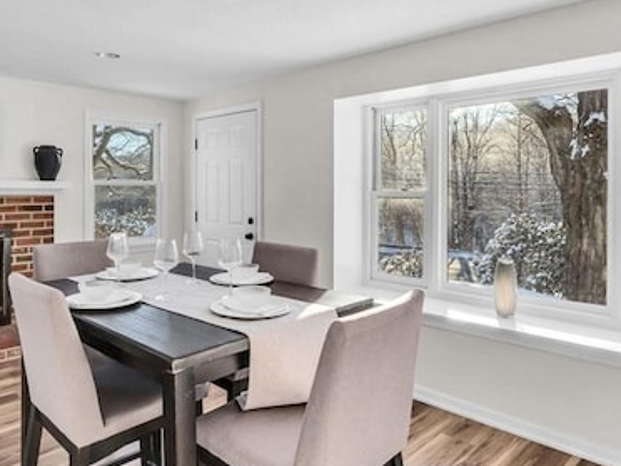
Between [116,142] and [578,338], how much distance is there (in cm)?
367

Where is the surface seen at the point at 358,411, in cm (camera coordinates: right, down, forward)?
(11, 45, 136)

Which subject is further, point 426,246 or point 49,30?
point 426,246

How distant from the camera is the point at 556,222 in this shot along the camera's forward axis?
2.98 m

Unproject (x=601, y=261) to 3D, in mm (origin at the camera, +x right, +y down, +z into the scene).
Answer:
(1498, 133, 2841)

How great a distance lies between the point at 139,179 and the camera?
4481 millimetres

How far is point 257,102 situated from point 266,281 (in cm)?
205

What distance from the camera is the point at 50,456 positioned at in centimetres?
237

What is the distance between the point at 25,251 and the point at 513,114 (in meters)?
3.54

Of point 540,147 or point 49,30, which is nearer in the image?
point 49,30

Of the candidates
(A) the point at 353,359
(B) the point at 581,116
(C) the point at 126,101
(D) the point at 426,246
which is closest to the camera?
(A) the point at 353,359

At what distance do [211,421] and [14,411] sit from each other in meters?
1.91

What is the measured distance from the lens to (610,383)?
8.34ft

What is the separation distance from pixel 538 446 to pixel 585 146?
1.56 metres

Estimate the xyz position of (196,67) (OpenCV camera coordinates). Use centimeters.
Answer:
(-81, -117, 341)

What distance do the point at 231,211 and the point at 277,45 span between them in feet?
5.59

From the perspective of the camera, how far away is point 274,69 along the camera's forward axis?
11.7 feet

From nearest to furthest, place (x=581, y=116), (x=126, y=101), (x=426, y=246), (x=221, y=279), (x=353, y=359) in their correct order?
(x=353, y=359) < (x=221, y=279) < (x=581, y=116) < (x=426, y=246) < (x=126, y=101)

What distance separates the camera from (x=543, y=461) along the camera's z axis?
2.58 metres

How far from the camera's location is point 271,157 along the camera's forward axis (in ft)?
12.8

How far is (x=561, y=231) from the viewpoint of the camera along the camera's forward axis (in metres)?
2.96

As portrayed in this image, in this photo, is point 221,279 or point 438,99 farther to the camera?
point 438,99

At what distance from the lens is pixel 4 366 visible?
133 inches
